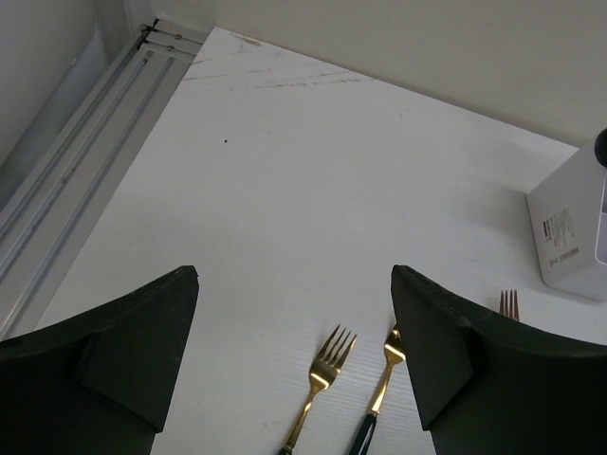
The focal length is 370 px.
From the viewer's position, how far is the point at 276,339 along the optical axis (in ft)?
1.084

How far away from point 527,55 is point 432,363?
21.73 inches

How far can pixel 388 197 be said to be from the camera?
1.459 ft

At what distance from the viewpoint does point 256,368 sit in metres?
0.314

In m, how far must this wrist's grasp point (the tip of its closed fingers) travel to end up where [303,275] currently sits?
0.220

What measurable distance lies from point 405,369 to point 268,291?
0.146 meters

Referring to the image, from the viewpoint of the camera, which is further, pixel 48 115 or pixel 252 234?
pixel 48 115

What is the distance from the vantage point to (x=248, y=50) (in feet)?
1.719

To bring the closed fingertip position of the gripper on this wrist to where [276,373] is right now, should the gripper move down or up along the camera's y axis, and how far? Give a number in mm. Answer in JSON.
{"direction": "down", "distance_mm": 104}

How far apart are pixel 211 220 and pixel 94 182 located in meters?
0.134

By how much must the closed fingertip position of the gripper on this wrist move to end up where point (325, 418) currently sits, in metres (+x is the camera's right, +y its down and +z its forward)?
(0.022, 0.138, 0.157)

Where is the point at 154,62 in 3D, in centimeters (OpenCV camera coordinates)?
(-20.5, -23.0, 49.7)

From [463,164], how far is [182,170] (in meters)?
0.365

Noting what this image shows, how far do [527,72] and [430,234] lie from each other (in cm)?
29.7

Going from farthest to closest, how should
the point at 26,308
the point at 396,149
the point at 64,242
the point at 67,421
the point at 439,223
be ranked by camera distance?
the point at 396,149 → the point at 439,223 → the point at 64,242 → the point at 26,308 → the point at 67,421

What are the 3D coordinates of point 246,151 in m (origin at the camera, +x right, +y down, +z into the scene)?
(-0.070, -0.095, 0.432)

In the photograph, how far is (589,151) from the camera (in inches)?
16.10

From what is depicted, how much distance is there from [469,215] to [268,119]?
0.913 feet

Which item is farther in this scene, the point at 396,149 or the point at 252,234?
the point at 396,149

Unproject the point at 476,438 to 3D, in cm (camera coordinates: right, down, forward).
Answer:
(3.6, 4.4, 7.8)

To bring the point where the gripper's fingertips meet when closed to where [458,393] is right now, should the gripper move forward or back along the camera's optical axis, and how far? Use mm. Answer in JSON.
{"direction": "back", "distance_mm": 66}

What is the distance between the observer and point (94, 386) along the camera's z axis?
3.07 inches

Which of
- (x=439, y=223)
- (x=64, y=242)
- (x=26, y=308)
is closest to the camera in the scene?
(x=26, y=308)

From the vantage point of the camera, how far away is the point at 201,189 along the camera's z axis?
392mm

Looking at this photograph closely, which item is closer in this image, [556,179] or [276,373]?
[276,373]

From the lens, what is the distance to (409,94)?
556mm

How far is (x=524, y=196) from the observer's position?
501 millimetres
